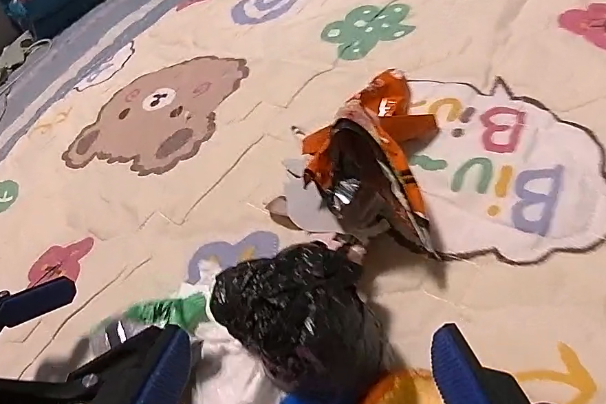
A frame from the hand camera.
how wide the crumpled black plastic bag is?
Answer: ~4.9 cm.
